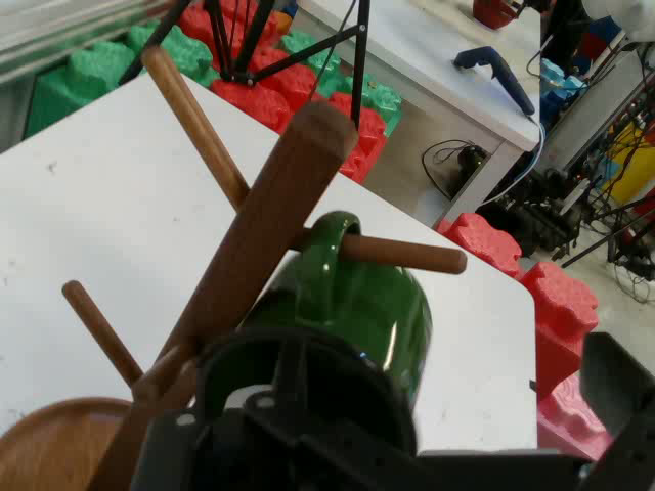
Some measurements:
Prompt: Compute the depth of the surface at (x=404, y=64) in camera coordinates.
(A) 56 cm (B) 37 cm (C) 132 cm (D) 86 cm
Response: C

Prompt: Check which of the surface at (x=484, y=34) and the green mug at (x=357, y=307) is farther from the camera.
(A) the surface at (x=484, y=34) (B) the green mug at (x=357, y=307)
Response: A

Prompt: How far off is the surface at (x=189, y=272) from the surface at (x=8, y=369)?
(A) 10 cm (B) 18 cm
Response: B

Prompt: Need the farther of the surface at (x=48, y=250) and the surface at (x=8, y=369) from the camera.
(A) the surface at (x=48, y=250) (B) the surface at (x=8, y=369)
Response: A

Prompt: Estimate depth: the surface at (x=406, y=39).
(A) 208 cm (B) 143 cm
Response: B

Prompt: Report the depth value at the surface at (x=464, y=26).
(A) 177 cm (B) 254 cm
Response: A

